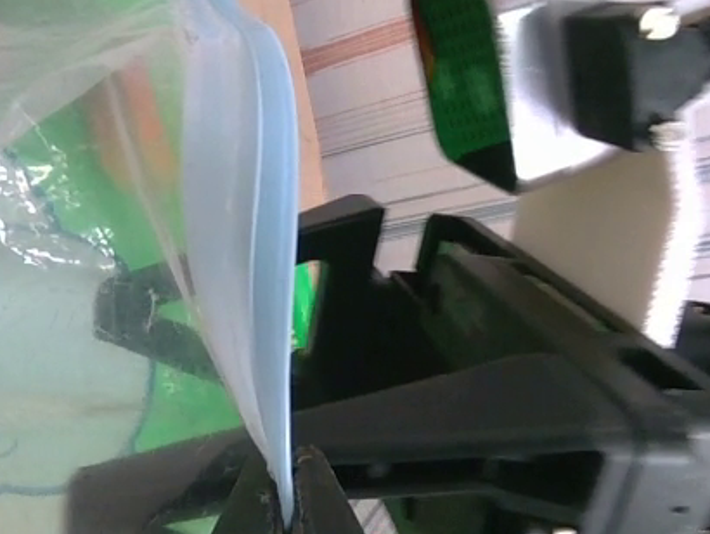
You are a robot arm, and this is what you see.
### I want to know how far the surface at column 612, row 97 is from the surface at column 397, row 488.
Around 7.4 cm.

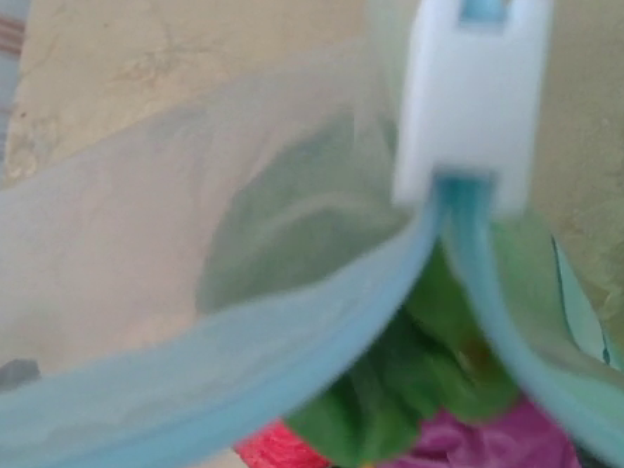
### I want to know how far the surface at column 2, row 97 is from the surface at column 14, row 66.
Around 3.4 cm.

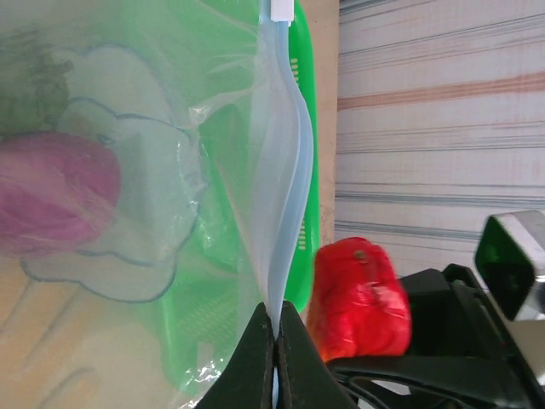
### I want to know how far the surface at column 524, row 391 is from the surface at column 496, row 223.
Around 8.4 cm.

